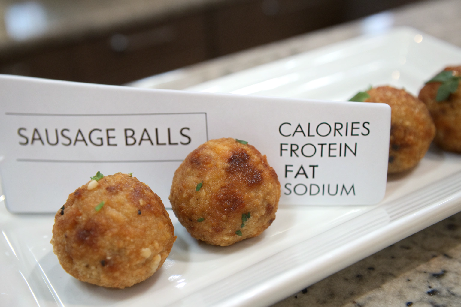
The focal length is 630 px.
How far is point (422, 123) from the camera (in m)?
0.240
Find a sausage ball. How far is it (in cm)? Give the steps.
Pixel: (112, 232)
Opposite edges: (51, 243), (170, 221)
Span in the image = √((170 - 51)² + (243 - 221)²) = 121 px
Actual span ≈ 3.7 cm
Distance from the camera = focal length · actual span / span in the image = 630 · 3.7 / 121 = 19.3 cm
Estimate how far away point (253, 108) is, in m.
0.222
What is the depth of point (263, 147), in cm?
22.8
